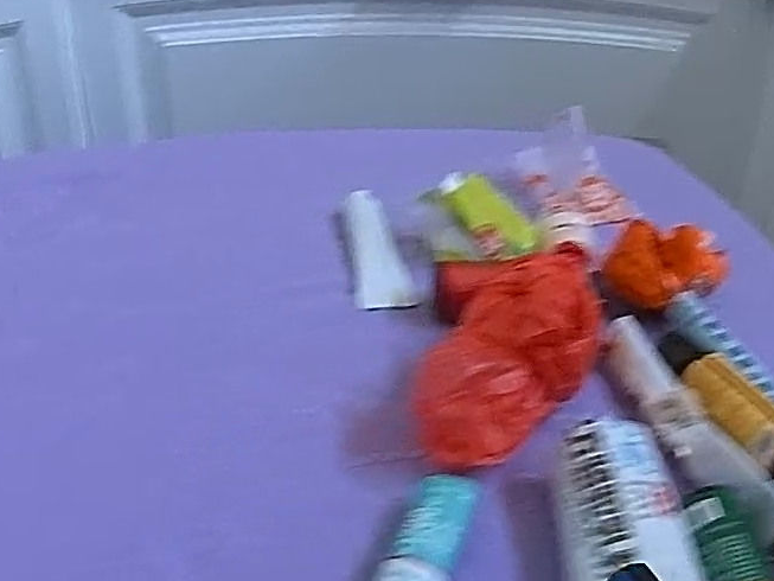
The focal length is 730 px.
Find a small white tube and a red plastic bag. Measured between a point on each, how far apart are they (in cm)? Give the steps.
Small white tube: pixel (378, 251), depth ~ 32.2 cm
Red plastic bag: pixel (506, 364), depth ~ 21.1 cm
Gap in the image plane ~ 5.8 cm
Depth gap = 32.2 - 21.1 = 11.1 cm
Straight-line distance = sqrt(gap in the image plane**2 + depth gap**2) = sqrt(5.8**2 + 11.1**2) = 12.5 cm
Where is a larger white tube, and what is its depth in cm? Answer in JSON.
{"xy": [629, 505], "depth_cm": 17.4}
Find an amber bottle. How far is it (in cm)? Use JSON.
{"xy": [731, 406], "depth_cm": 20.9}
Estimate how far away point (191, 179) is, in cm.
41.8
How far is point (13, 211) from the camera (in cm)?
40.2
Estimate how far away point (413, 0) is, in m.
0.679
